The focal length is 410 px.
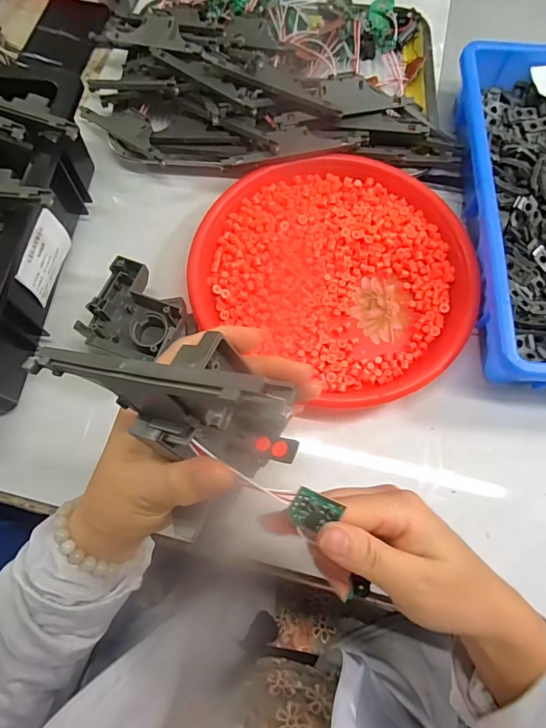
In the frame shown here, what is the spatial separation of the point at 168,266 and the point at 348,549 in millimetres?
317

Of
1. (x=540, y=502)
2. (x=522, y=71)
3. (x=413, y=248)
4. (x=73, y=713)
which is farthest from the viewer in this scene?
(x=522, y=71)

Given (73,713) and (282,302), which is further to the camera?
(282,302)

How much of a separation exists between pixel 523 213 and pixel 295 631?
1.399 ft

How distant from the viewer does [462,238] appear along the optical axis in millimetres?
386

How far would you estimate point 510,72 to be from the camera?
44.8 cm

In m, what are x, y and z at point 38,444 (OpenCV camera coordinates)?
(-0.199, 0.069, 0.349)

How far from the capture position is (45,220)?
1.170ft

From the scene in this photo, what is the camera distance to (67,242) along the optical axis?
39.1cm

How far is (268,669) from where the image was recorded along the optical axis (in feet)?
1.049

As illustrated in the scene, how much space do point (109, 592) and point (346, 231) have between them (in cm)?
34.8

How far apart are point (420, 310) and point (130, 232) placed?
0.301 metres

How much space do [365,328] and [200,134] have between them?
26.1 cm

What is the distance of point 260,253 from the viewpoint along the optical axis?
0.389m

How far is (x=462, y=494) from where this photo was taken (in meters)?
0.334

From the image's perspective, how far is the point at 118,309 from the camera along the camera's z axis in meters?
0.362

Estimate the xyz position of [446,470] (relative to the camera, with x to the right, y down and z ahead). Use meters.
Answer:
(0.145, 0.089, 0.343)

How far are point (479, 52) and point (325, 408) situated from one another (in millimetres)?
407

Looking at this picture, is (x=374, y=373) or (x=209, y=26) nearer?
(x=374, y=373)

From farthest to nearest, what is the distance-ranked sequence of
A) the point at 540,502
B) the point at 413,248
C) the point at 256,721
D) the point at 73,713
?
the point at 413,248 → the point at 540,502 → the point at 256,721 → the point at 73,713

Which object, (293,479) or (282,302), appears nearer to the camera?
(293,479)

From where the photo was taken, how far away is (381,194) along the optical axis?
1.353ft

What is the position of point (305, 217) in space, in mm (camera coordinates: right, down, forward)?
(32, -142, 399)
